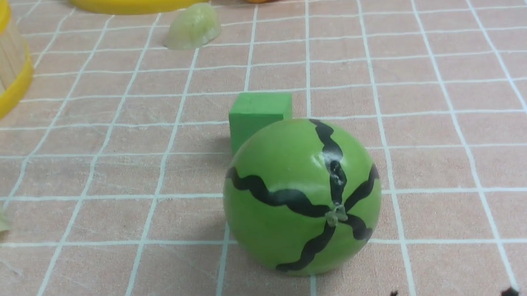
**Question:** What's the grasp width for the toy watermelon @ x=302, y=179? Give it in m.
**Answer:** Looks like 0.074 meters.

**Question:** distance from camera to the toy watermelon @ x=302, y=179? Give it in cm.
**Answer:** Somewhere near 23.4 centimeters.

